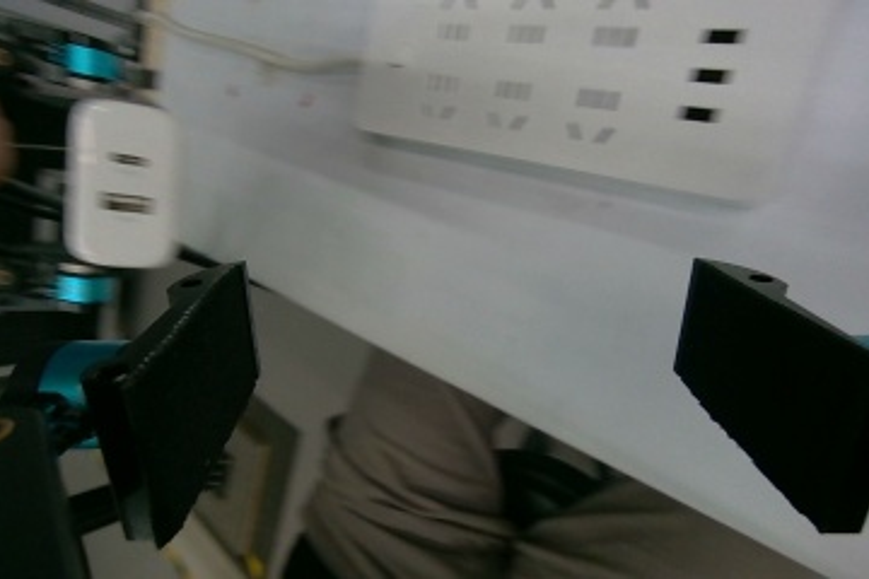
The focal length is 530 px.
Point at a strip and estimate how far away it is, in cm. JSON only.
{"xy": [590, 85], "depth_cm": 22.2}
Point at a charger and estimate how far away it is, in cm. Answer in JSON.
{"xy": [119, 182], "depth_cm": 15.8}
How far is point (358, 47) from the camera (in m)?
0.34
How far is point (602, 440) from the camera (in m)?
0.26
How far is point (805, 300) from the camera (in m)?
0.20
